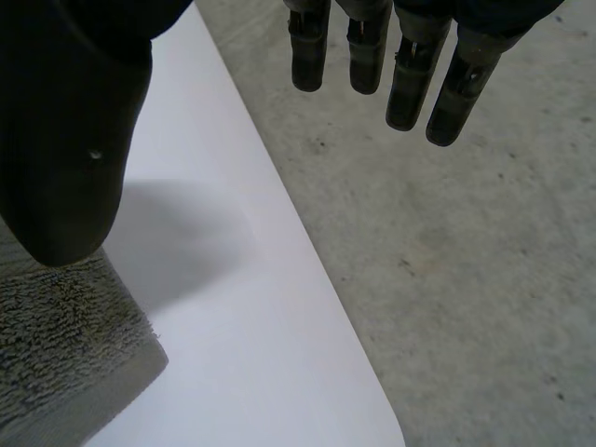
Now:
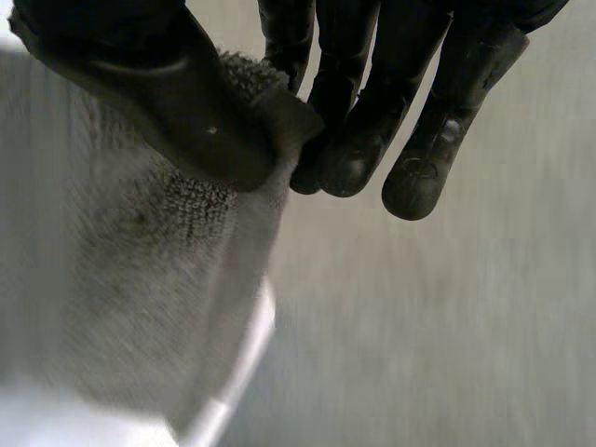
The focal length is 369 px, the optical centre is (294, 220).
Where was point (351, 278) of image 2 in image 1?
[504, 413]
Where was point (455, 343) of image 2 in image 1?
out of view
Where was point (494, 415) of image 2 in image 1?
out of view
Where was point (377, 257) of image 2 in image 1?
[540, 388]
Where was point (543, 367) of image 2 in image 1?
out of view
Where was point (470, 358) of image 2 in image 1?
out of view
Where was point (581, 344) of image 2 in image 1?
out of view
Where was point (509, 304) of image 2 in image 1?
out of view
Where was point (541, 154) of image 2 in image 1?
out of view
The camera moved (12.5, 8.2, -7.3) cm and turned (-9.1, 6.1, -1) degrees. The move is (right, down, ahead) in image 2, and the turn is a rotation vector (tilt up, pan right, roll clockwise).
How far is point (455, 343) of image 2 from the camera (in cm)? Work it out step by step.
Same point in image 1: out of view, so can't triangulate
Depth by eye ≈ 57.6 cm
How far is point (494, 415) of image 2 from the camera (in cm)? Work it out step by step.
Same point in image 1: out of view, so can't triangulate
Depth by eye ≈ 56.3 cm
